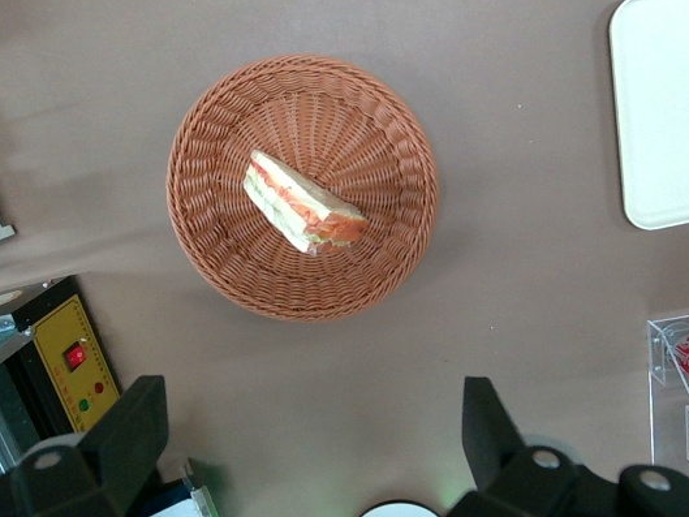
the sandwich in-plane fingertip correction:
3.8 centimeters left, 1.6 centimeters up
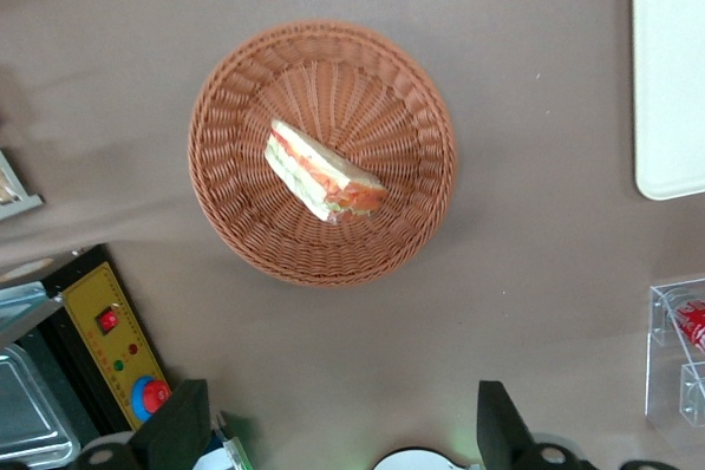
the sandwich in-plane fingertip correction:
4.8 centimeters left, 7.0 centimeters up
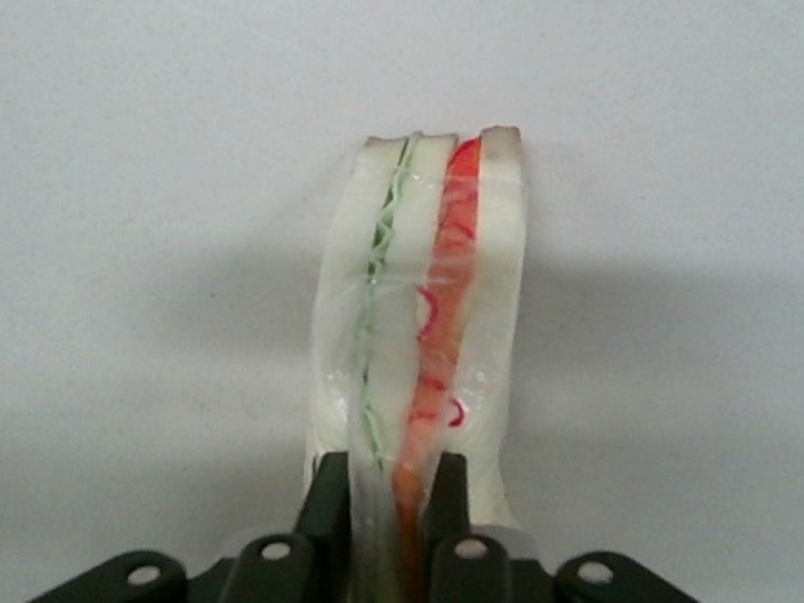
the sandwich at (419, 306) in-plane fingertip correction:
0.5 centimeters right, 4.1 centimeters up
